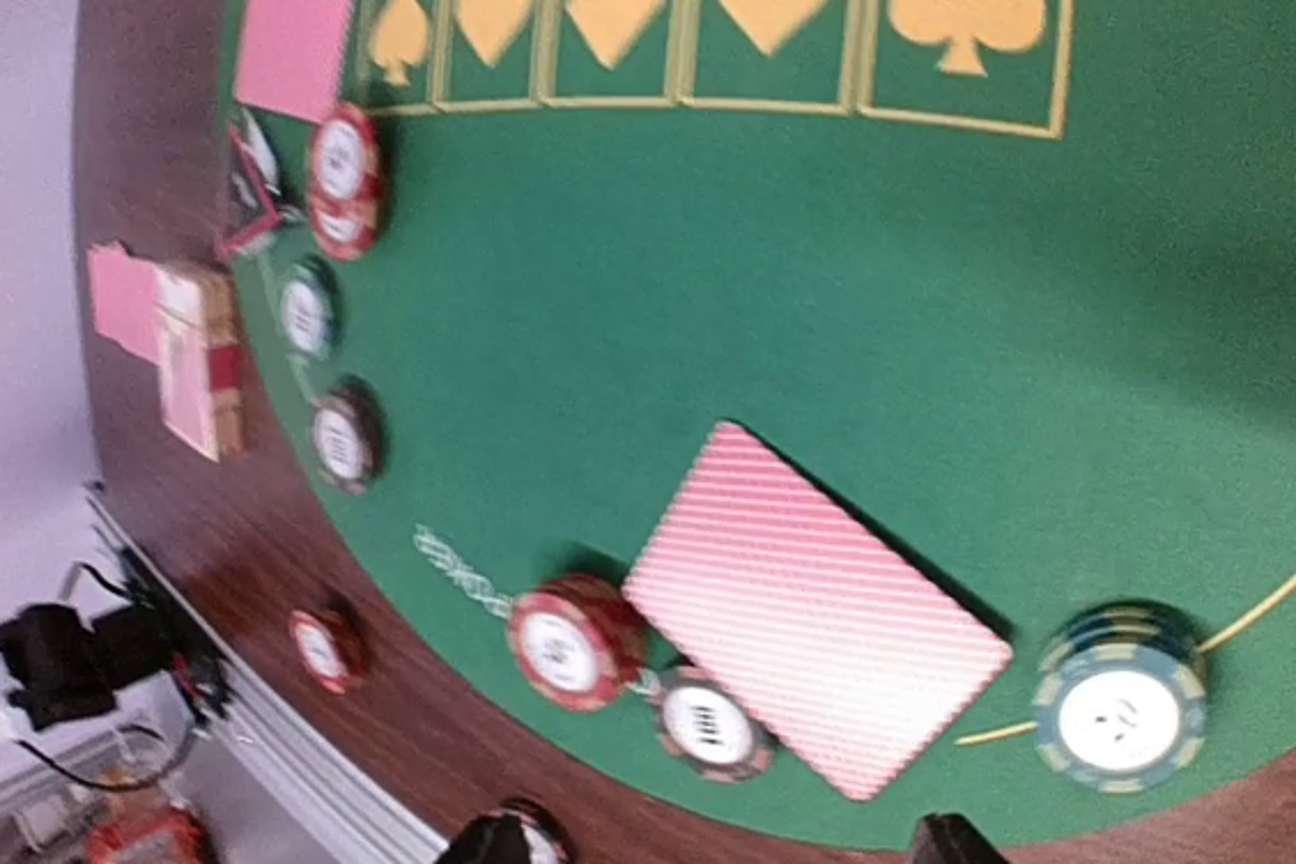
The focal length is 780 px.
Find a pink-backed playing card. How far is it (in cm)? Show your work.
Position in the image: (819, 628)
Edge pixels: (671, 507), (941, 732)
Apparent size = sqrt((941 - 671)**2 + (732 - 507)**2) = 351 px
Real size ~ 9.0 cm
Depth = focal length * real size / apparent size = 780 * 9.0 / 351 = 20.0 cm
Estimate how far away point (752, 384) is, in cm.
18.5
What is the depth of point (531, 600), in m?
0.22
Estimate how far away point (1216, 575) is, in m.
0.14
